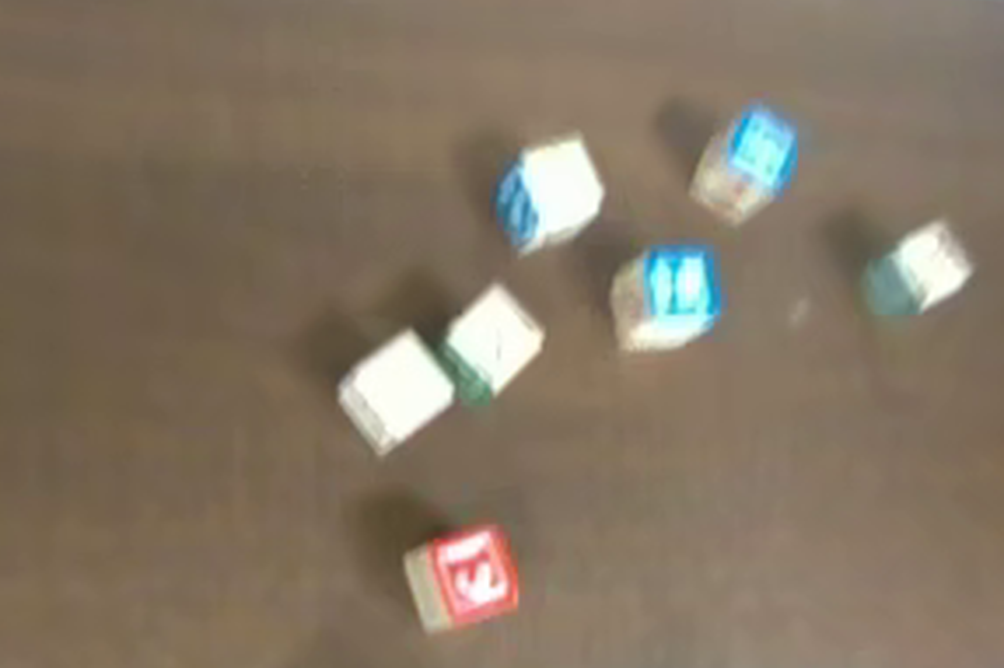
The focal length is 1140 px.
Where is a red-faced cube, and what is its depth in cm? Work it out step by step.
Position in the image: (463, 575)
Endpoints: (413, 595), (512, 562)
Span in the image = sqrt((512 - 413)**2 + (595 - 562)**2) = 104 px
True span ~ 4.0 cm
Depth = focal length * true span / span in the image = 1140 * 4.0 / 104 = 43.8 cm
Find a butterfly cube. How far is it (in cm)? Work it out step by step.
Position in the image: (673, 281)
Endpoints: (613, 297), (722, 297)
Span in the image = 722 - 613 = 109 px
True span ~ 4.5 cm
Depth = focal length * true span / span in the image = 1140 * 4.5 / 109 = 47.1 cm
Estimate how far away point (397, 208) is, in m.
0.495
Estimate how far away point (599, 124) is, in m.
0.533
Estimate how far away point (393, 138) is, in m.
0.504
